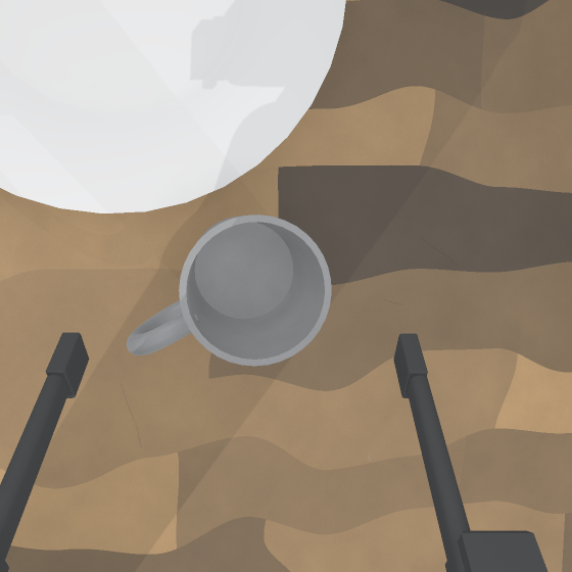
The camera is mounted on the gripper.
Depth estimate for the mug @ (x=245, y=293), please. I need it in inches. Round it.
Estimated at 12 in.
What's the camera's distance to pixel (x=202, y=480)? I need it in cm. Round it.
About 33 cm from the camera.
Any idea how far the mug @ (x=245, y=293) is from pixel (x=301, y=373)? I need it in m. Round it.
Around 0.06 m.
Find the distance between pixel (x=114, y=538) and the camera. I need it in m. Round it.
Maybe 0.33 m.
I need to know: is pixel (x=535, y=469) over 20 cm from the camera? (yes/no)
yes
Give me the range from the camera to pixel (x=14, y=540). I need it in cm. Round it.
32 cm.
